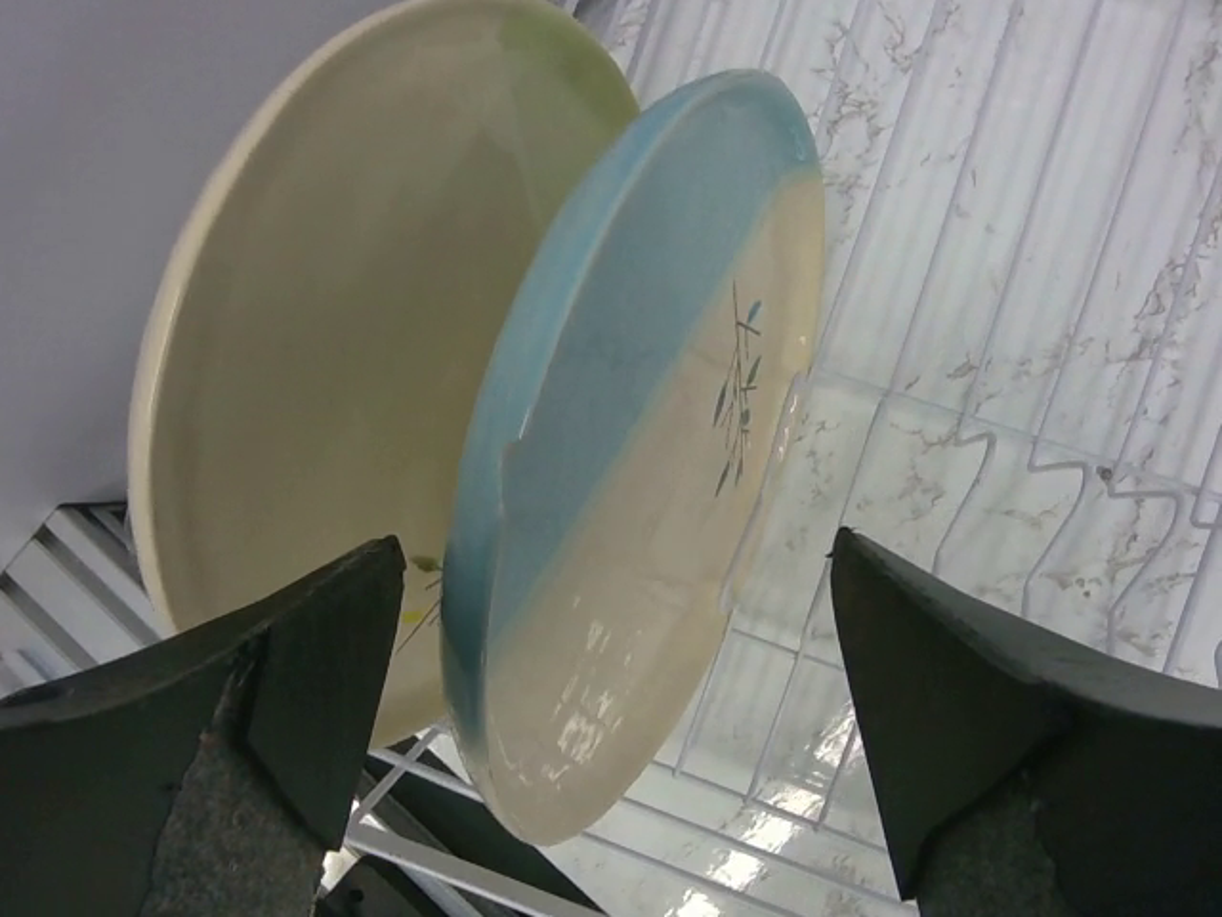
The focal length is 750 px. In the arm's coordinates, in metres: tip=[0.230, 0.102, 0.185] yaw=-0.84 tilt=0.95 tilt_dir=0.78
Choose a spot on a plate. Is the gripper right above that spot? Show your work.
Plate: at (631, 434)
Where the gripper would land: (628, 545)
Offset right in the image ≈ 0.002 m
Offset up in the image ≈ 0.026 m
Image right, in the arm's axes = (cos(yaw), sin(yaw)) = (cos(-0.84), sin(-0.84)) = (0.667, -0.745)
Image up, in the arm's axes = (-sin(yaw), cos(yaw)) = (0.745, 0.667)
Move = offset right * image right + offset up * image up = 0.002 * (0.667, -0.745) + 0.026 * (0.745, 0.667) = (0.021, 0.016) m
New position = tip + move = (0.230, 0.102) + (0.021, 0.016) = (0.251, 0.118) m
Length of the move = sqrt(0.021^2 + 0.016^2) = 0.026 m
Lined up (within 0.02 m)? 0.026 >= 0.02, so no
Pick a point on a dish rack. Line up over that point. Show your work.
Dish rack: at (1012, 421)
Where the gripper would land: (628, 545)
Offset right in the image ≈ 0.152 m
Offset up in the image ≈ 0.045 m
Image right, in the arm's axes = (cos(yaw), sin(yaw)) = (cos(-0.84), sin(-0.84)) = (0.667, -0.745)
Image up, in the arm's axes = (-sin(yaw), cos(yaw)) = (0.745, 0.667)
Move = offset right * image right + offset up * image up = 0.152 * (0.667, -0.745) + 0.045 * (0.745, 0.667) = (0.135, -0.083) m
New position = tip + move = (0.230, 0.102) + (0.135, -0.083) = (0.365, 0.019) m
Length of the move = sqrt(0.135^2 + (-0.083)^2) = 0.158 m
Lined up to begin with (within 0.02 m)? 0.158 >= 0.02, so no
